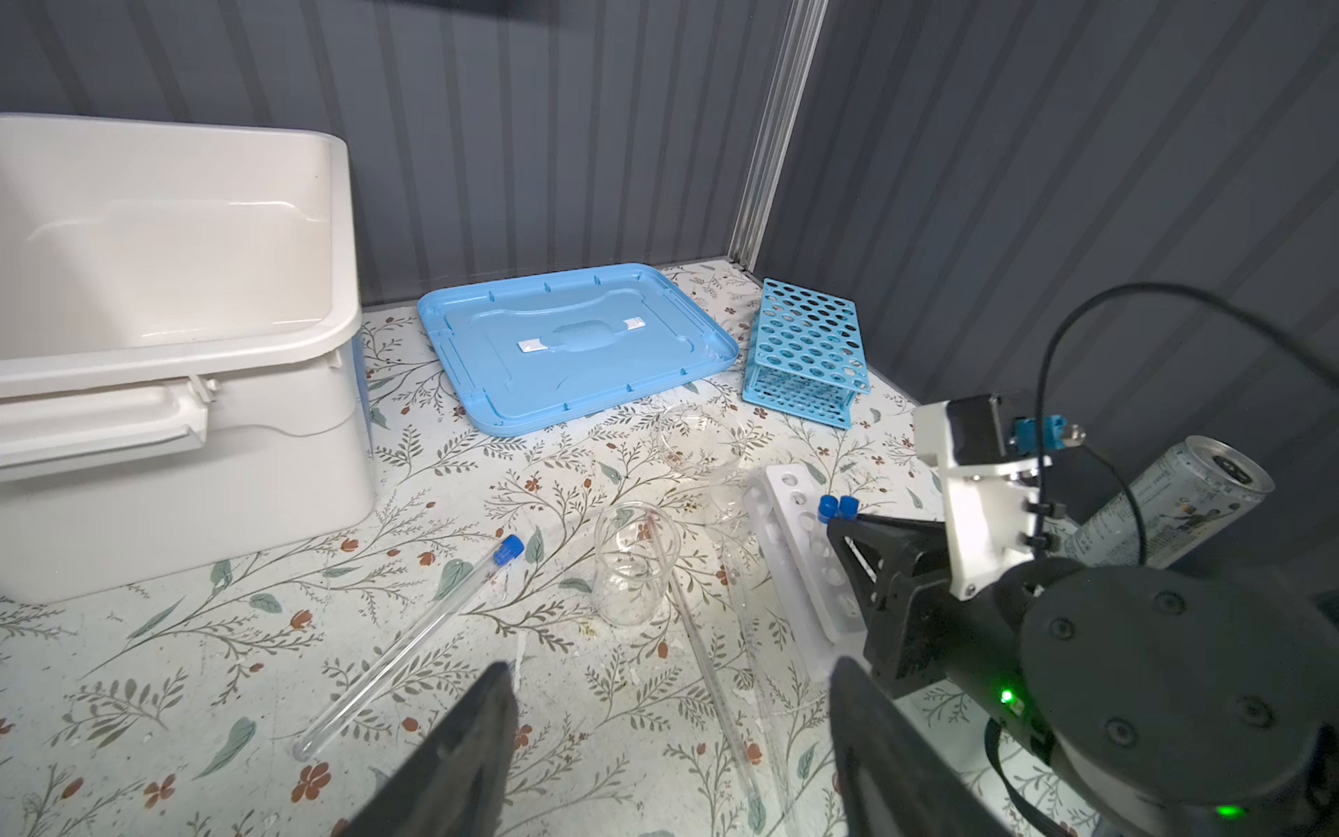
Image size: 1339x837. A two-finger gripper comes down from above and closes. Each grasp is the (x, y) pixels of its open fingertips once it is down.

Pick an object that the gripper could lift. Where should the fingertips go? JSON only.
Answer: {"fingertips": [[494, 535], [518, 573]]}

